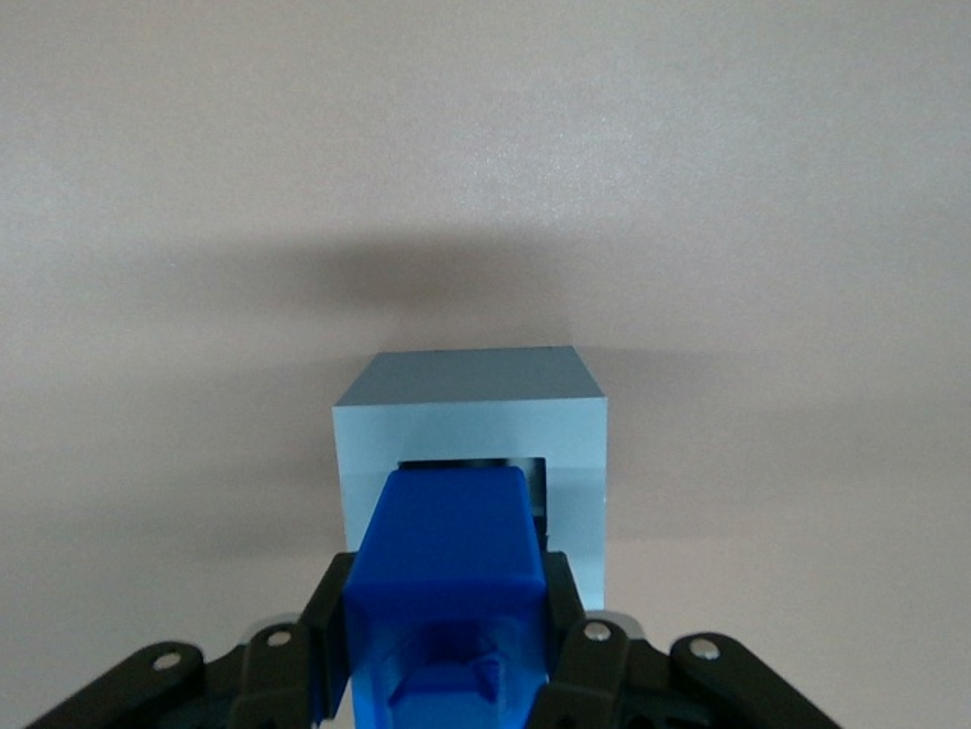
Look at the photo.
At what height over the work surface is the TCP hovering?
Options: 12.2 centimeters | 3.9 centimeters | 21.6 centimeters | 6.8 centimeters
12.2 centimeters
